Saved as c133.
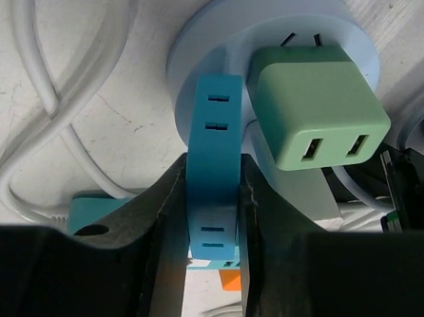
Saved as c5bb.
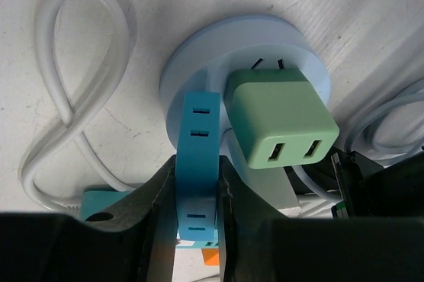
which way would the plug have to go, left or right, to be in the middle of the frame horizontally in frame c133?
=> left
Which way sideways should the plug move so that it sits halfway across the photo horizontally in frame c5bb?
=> left
